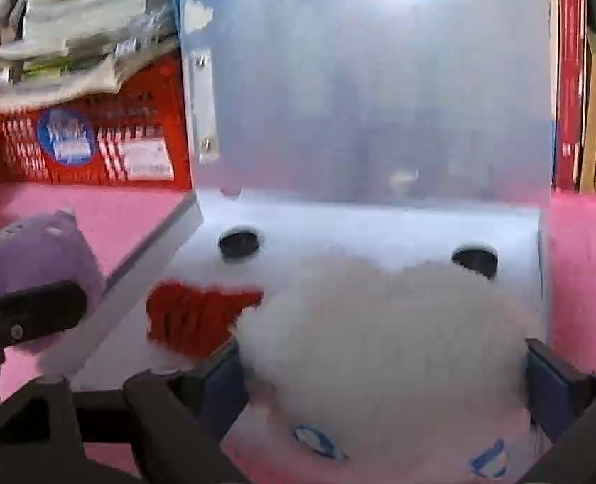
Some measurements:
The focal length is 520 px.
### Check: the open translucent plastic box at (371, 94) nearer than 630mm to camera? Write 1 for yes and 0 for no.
1

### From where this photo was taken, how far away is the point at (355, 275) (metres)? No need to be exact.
0.14m

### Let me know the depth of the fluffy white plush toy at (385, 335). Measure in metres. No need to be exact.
0.12m

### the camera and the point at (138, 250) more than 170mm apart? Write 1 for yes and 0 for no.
1

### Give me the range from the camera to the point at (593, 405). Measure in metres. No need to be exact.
0.08m

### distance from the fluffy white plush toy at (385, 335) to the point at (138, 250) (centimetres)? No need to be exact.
32cm

